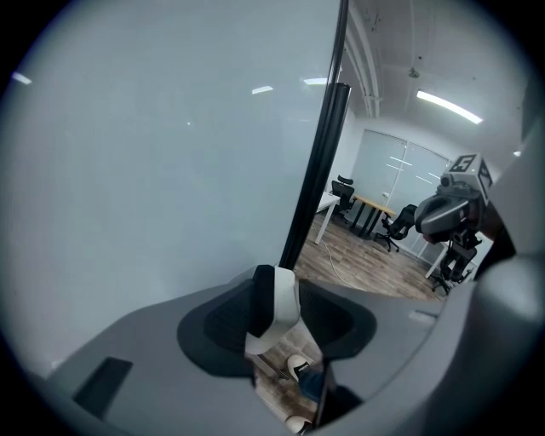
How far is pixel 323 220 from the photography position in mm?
2663

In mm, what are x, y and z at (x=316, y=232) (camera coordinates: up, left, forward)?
(-282, -741, 2192)

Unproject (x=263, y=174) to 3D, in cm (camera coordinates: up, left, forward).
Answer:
(3.1, 0.8, 9.0)

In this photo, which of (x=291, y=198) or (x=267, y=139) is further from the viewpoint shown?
(x=291, y=198)

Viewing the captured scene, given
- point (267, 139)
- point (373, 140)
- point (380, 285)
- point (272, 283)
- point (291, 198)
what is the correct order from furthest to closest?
point (373, 140) > point (380, 285) > point (291, 198) > point (272, 283) > point (267, 139)

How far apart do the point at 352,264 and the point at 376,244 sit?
4.012 ft

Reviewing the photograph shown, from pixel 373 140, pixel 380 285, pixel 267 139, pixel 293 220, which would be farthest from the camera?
pixel 373 140

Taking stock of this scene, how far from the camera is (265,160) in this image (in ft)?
0.279

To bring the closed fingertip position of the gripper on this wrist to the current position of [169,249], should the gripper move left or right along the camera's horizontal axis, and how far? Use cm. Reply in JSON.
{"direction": "left", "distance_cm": 6.6}

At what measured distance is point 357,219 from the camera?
271.3 centimetres

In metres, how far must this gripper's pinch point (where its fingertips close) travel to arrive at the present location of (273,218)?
0.055

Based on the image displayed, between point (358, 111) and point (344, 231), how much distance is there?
312.1 cm

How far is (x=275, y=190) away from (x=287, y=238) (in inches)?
3.45

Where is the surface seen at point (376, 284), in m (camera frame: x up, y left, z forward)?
(-0.913, -1.373, 1.335)

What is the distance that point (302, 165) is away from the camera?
126mm

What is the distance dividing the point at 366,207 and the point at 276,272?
129.17 inches

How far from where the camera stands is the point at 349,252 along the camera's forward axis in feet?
6.139

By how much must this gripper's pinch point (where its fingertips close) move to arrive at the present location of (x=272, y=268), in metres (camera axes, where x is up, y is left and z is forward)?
(0.007, 0.010, 0.001)

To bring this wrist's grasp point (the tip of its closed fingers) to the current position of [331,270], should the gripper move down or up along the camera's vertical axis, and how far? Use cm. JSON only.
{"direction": "down", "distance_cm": 61.8}

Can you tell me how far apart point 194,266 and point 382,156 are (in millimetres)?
3838

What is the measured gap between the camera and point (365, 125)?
2425 millimetres

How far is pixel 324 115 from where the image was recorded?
11.4 cm

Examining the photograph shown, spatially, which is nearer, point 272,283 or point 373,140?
point 272,283

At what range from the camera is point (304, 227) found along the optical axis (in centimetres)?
18.1

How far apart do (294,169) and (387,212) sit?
294.7 cm

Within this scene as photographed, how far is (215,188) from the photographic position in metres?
0.066

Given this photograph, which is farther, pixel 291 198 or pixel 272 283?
pixel 291 198
